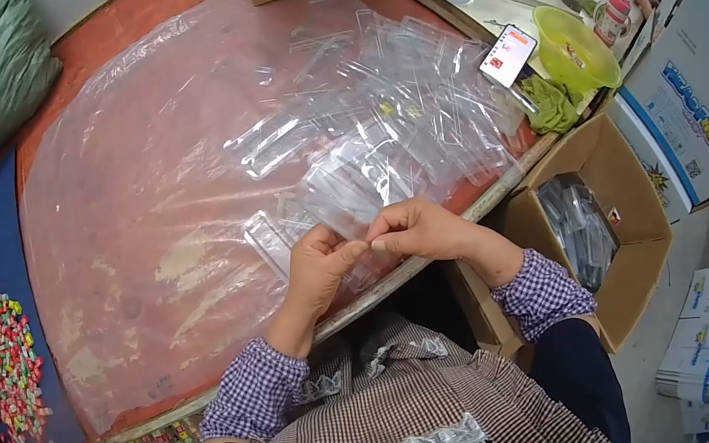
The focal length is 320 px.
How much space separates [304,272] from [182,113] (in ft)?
1.30

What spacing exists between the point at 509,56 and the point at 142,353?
2.787 feet

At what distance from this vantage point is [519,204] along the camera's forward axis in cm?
44.4

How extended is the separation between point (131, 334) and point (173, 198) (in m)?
0.24

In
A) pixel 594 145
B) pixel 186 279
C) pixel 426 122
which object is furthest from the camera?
pixel 594 145

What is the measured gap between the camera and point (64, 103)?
0.50 metres

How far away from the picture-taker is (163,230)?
0.43 metres

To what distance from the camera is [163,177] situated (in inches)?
18.11

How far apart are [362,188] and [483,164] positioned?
7.66 inches

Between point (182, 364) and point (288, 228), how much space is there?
0.26m

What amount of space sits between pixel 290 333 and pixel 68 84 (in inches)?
33.39

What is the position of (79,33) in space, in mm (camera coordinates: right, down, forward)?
(-852, -608, 582)

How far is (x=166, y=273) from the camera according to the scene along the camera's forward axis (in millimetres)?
415

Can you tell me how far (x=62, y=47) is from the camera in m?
0.57

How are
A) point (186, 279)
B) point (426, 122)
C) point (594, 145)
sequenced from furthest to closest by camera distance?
point (594, 145) > point (426, 122) > point (186, 279)

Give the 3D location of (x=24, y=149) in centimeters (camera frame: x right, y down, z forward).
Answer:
(-83.2, -17.6, 45.6)

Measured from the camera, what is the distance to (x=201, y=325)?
0.40 m

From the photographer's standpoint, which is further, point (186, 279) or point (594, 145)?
point (594, 145)

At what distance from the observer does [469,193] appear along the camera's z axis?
1.483ft

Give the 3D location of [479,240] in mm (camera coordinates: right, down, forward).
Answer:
(132, 20, 316)

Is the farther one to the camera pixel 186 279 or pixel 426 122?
pixel 426 122

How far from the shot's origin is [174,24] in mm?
544
